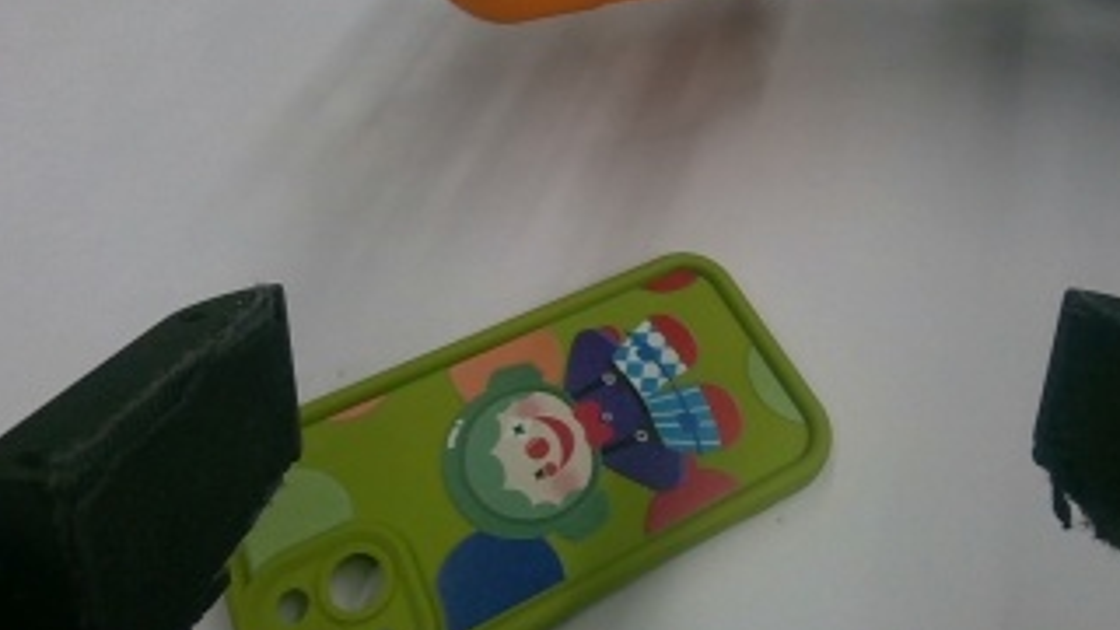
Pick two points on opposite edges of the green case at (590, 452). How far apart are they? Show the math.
Real size: about 14.8 cm
Opposite edges: (232, 601), (791, 370)
Size in the image = sqrt((791 - 232)^2 + (601 - 370)^2) = 605 px
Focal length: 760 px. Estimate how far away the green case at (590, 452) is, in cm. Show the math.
Distance from the camera = focal length * real size / size in the image = 760 * 14.8 / 605 = 18.6 cm
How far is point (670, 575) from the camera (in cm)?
18.9
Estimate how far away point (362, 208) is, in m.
0.245
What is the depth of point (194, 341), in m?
0.071
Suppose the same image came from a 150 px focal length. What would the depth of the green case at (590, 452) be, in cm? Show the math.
Distance from the camera = focal length * real size / size in the image = 150 * 14.8 / 605 = 3.7 cm
